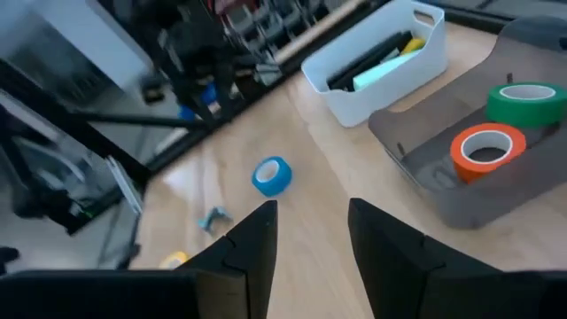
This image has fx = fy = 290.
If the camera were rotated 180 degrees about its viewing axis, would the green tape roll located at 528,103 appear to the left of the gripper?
Yes
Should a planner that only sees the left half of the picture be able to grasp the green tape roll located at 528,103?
No
